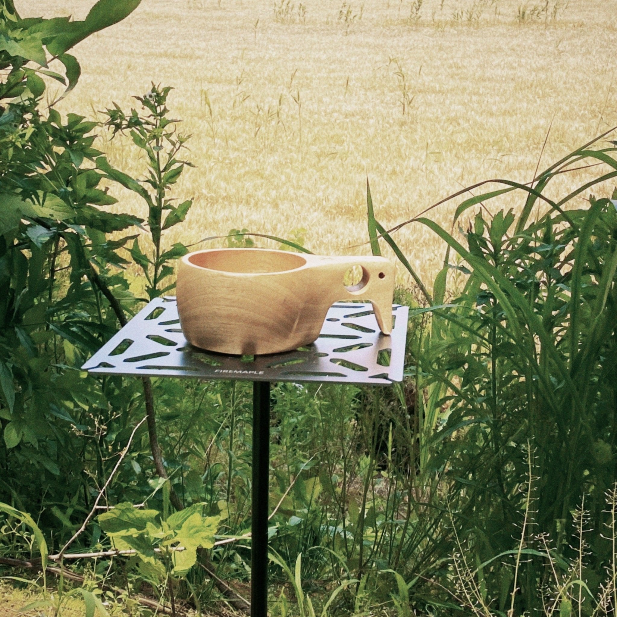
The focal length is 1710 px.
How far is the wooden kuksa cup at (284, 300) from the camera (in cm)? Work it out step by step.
Opposite edges: (176, 298), (393, 298)
True size ≈ 14.2 cm
Size in pixels = 393 - 176 = 217 px
Depth = focal length · true size / size in pixels = 1710 · 14.2 / 217 = 111.9 cm
